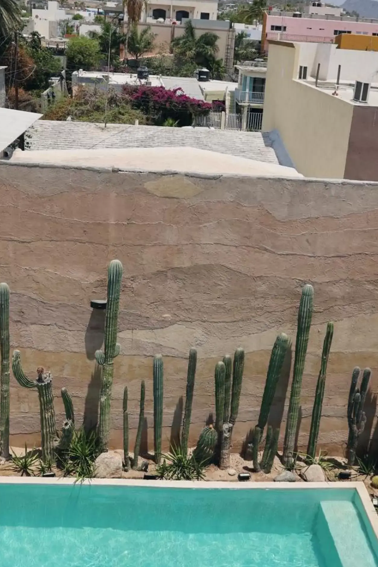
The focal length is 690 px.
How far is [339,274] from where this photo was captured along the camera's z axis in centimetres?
793

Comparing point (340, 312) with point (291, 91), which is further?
point (291, 91)

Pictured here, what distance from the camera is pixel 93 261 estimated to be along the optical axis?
7.77 metres

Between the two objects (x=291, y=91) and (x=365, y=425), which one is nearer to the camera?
(x=365, y=425)

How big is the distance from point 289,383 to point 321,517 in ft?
5.19

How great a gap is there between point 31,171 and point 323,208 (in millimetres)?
3238

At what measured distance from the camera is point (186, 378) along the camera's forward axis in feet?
26.7

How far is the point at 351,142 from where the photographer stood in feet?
36.5

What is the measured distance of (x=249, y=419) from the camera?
8.38 metres

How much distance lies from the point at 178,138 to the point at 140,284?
1436 cm

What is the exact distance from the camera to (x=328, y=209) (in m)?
7.72

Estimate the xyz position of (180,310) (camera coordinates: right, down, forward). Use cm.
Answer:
(-9, 32, 800)

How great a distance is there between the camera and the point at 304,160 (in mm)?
14931

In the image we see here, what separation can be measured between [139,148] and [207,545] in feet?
24.0

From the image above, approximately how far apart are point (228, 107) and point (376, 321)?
1184 inches

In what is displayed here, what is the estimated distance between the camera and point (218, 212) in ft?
25.2

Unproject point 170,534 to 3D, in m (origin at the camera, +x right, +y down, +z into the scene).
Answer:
(-0.20, 2.70, 7.35)

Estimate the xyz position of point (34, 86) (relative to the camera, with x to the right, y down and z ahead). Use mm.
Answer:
(-9125, -11675, 40994)

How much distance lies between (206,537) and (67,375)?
8.05 feet

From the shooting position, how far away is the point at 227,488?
768 cm
